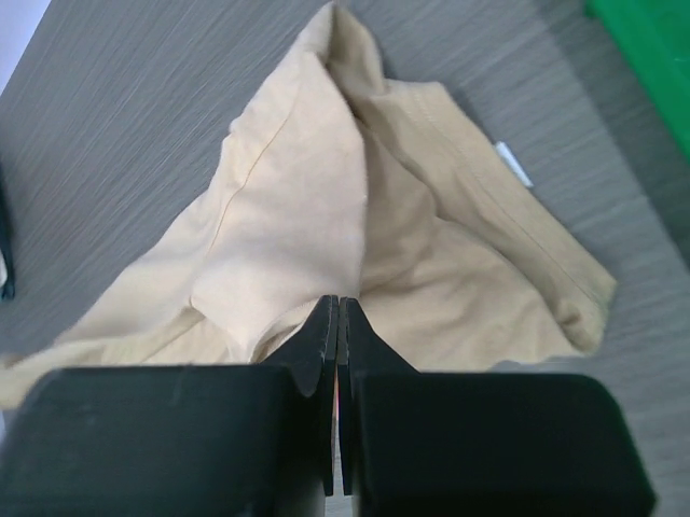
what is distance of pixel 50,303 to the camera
22.3 in
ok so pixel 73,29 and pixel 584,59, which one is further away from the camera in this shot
pixel 73,29
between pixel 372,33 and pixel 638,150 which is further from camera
pixel 372,33
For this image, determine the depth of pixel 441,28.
9.9 in
